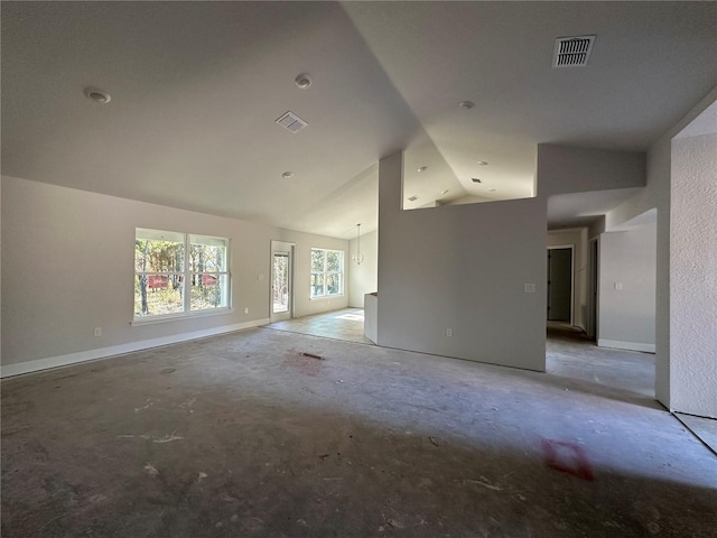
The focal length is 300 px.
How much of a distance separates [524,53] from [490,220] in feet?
7.67

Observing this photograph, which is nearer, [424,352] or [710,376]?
[710,376]

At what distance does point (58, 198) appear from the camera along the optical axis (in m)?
3.98

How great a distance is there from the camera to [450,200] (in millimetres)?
8719

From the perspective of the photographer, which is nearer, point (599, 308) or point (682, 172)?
point (682, 172)

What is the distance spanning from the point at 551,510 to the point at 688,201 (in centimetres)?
315

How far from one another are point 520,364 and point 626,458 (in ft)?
6.78

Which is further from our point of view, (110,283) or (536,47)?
(110,283)

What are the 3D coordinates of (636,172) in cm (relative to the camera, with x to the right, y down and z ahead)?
(329, -114, 354)

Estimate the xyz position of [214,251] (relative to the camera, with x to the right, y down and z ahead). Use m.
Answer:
(-3.00, -0.36, 6.25)

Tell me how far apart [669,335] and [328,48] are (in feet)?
14.1

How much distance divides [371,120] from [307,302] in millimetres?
5801

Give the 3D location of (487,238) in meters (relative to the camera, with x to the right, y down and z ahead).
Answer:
(1.92, -0.46, 4.46)

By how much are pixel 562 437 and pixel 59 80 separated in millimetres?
5196

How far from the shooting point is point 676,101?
2580 mm

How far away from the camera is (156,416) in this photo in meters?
2.71

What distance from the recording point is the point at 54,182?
3.88 m

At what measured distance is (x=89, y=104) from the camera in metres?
2.91

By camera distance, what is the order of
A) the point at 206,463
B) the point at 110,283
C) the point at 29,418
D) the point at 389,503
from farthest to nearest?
the point at 110,283, the point at 29,418, the point at 206,463, the point at 389,503

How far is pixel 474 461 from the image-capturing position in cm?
213

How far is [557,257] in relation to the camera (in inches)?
328

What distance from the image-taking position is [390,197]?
17.3 ft

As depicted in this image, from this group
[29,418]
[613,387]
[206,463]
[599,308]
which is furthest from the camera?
[599,308]
